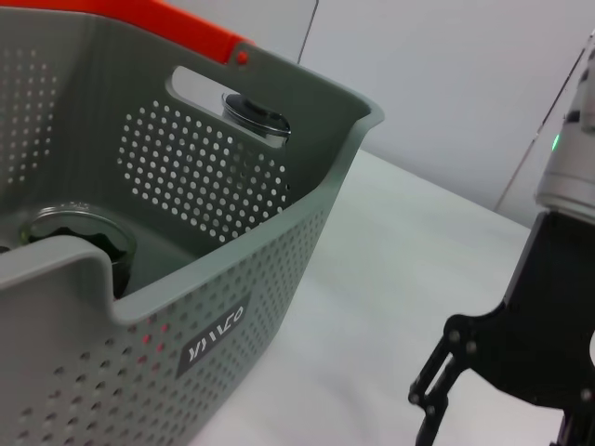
In this picture, how far from the camera is the spot at pixel <456, 132>? No need to be exact. Answer in a sentence.
I'd estimate 862 millimetres.
What distance separates the spot at pixel <256, 375> from the spot at pixel <276, 74>? No need to be exact. Tell me briefly.
Straight line: 215 millimetres.
What's the camera's distance to the spot at pixel <187, 102>? No need to be exact. Answer in a sentence.
That's 448 millimetres.
Give me the range from the camera to the spot at pixel <256, 375>. No need to be exact. Tell me briefly.
Roughly 396 millimetres.
Which is further off, the spot at pixel <276, 74> or the spot at pixel <286, 23>? Answer in a sentence.
The spot at pixel <286, 23> is deeper.
